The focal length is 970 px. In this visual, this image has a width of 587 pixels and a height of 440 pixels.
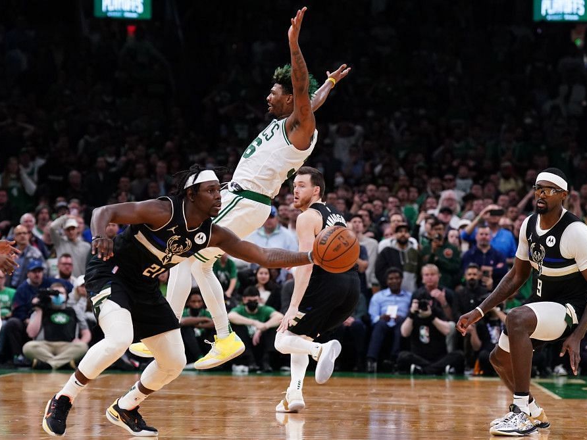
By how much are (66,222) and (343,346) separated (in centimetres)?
453

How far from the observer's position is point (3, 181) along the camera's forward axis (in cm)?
1681

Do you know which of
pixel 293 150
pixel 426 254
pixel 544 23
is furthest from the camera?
pixel 544 23

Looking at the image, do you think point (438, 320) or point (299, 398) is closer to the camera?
point (299, 398)

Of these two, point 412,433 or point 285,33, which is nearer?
point 412,433

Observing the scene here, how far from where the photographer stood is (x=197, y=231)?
7037 millimetres

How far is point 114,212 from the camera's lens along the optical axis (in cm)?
656

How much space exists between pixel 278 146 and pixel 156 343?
2161 millimetres

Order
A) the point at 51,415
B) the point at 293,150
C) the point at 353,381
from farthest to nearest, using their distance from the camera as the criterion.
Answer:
the point at 353,381 → the point at 293,150 → the point at 51,415

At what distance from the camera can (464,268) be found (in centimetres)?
1449

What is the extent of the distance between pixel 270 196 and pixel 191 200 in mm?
1723

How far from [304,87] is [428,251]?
694cm

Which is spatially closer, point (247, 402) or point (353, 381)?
point (247, 402)

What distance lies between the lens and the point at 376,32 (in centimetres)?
2233

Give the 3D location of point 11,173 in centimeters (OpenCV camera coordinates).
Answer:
(-494, -82, 1689)

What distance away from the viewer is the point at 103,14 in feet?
66.9

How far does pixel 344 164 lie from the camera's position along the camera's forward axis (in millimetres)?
18820

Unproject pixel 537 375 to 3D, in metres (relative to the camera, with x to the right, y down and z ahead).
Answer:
(3.41, 2.17, 13.70)

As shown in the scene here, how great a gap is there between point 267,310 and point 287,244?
4.10 feet

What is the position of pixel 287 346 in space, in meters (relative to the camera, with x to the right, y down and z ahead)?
(-0.06, 1.18, 9.06)

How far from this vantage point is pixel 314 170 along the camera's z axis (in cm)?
918

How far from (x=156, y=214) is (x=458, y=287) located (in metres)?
8.28

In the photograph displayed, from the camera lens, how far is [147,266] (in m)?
7.14
